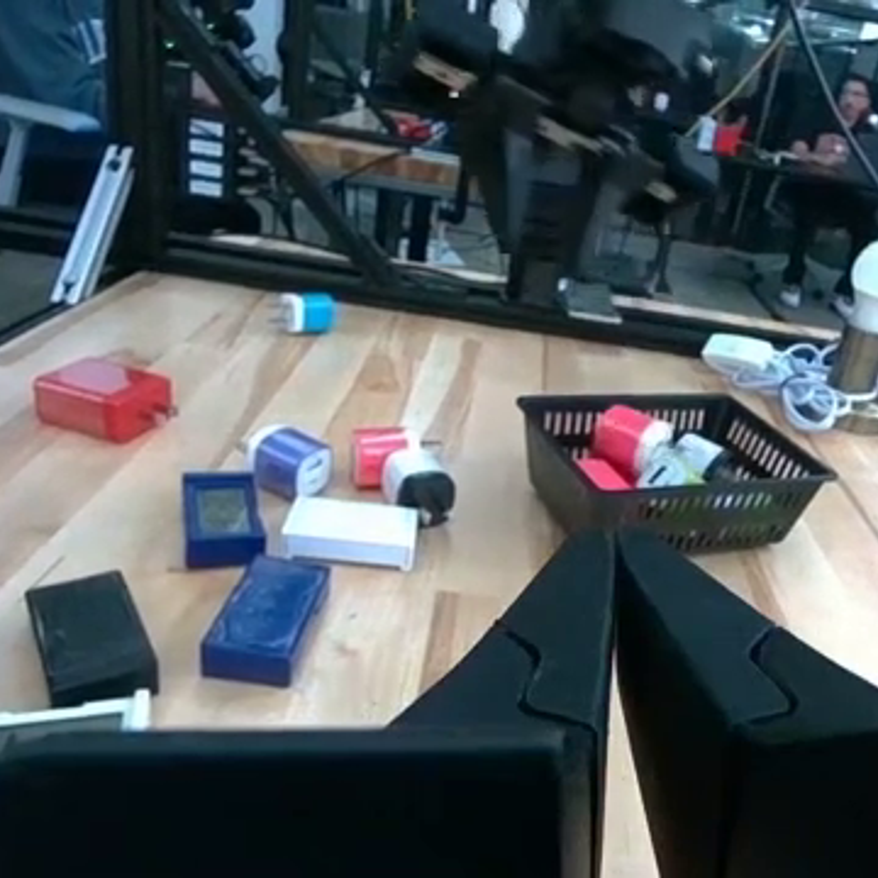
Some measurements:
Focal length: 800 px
- Scanning upward from the bottom edge of the image, which of the blue block at (249,647) or the red charger block at (103,398) do you hit last?
A) the red charger block
B) the blue block
- A
- If a loop walks image rows from top to bottom, which of the red charger block at (103,398) or the blue block at (249,647) does it hit last?
A) the red charger block
B) the blue block
- B
- Consider two statements: the red charger block at (103,398) is to the right of the blue block at (249,647), and the red charger block at (103,398) is to the left of the blue block at (249,647). Which statement fails, the second claim or the first claim?
A) the second claim
B) the first claim
- B
- Which side of the blue block at (249,647), right or left from the camera's view, can a gripper come in from sideways with no risk of bumping the red charger block at (103,398)?
A) left
B) right
- B
